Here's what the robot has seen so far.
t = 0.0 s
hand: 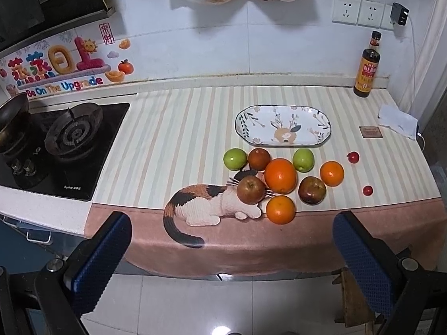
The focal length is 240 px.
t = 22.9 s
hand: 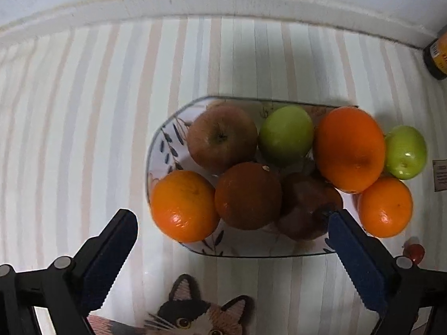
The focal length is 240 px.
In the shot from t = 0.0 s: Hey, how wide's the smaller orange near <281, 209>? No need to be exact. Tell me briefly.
Around 7 centimetres, I'd say.
